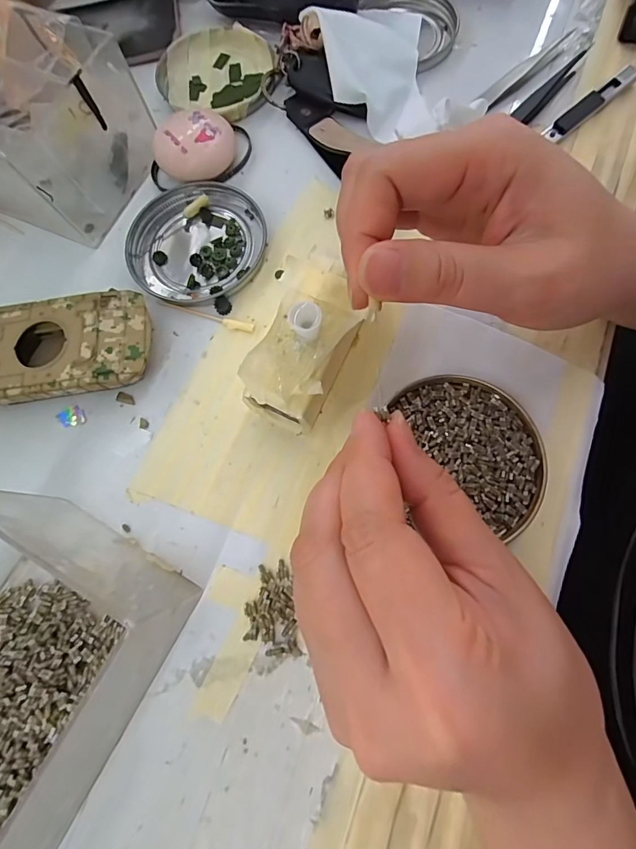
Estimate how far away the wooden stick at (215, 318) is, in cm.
24.2
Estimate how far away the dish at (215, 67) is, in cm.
30.0
